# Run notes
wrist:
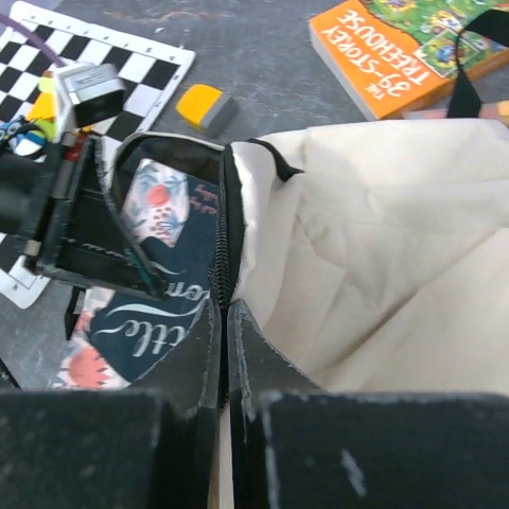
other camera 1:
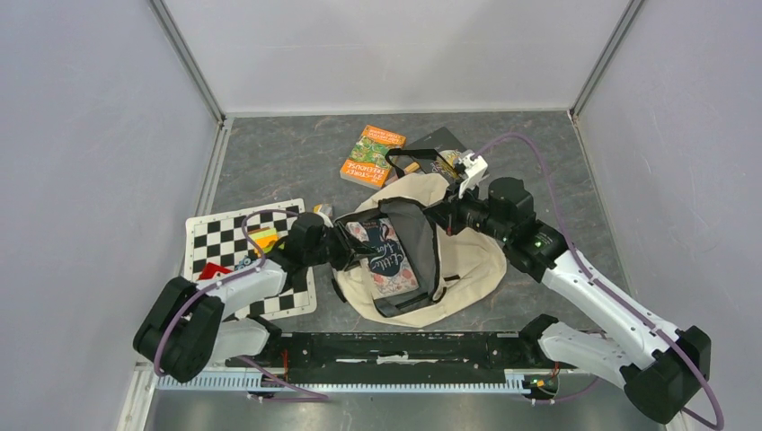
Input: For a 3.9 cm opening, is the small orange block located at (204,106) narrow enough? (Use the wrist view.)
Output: No.
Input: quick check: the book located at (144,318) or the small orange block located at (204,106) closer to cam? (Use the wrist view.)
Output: The nearer one is the book.
